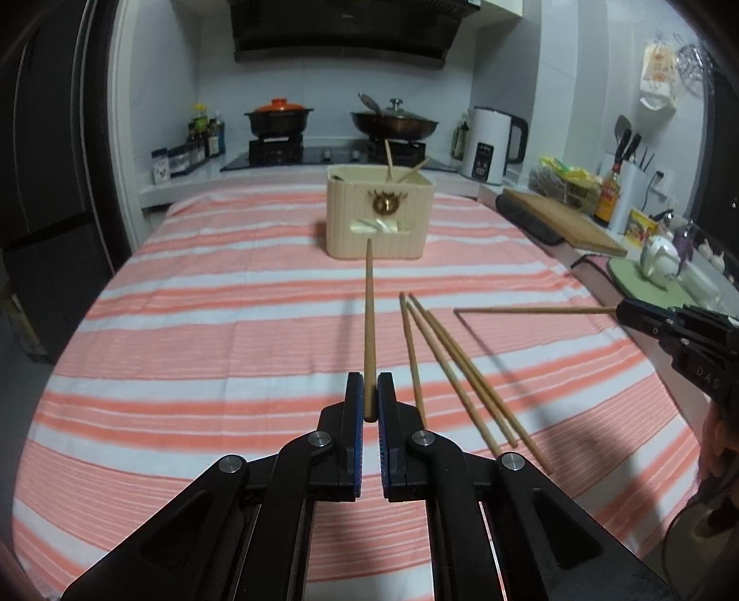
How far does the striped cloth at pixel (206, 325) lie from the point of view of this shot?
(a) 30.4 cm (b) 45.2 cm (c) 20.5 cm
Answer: (a) 30.4 cm
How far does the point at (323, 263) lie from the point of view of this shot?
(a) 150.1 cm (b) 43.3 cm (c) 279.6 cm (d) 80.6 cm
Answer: (b) 43.3 cm
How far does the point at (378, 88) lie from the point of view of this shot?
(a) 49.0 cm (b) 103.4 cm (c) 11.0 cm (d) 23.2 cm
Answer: (b) 103.4 cm
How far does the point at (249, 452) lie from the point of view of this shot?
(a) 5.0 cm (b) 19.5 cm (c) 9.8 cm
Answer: (b) 19.5 cm
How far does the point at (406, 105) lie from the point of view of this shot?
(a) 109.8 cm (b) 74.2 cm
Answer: (a) 109.8 cm
